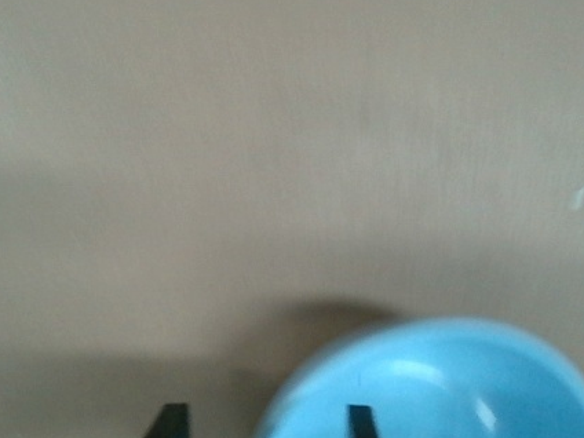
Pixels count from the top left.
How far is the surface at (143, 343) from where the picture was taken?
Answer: ~19.9 centimeters
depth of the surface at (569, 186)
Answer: ~22.4 centimeters
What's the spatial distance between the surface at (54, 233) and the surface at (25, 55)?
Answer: ~6.1 centimeters
